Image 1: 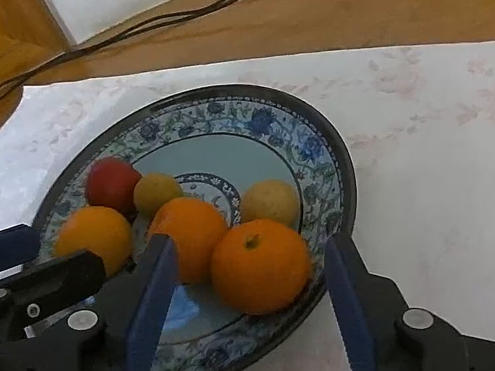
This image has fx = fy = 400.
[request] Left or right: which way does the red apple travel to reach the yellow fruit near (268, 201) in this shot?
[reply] right
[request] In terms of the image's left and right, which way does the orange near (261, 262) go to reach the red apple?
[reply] left
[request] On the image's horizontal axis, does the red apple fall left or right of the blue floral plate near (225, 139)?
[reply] left
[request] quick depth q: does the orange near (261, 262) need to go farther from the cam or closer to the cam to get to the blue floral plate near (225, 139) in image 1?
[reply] farther
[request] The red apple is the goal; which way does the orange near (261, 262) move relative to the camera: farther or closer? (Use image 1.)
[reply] farther
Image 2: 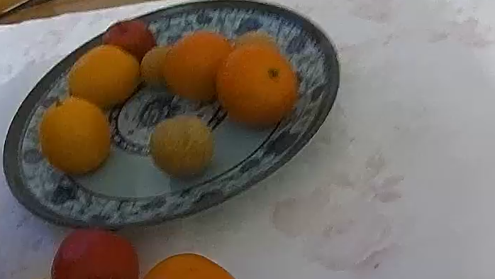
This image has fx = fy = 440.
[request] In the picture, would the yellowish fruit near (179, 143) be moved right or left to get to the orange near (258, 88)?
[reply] right
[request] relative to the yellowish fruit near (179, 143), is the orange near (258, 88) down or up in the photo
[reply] up
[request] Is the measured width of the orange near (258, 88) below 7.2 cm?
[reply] Yes.
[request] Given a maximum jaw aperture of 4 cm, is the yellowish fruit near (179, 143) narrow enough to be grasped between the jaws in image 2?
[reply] Yes.
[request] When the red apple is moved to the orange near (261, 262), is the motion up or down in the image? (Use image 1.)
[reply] down
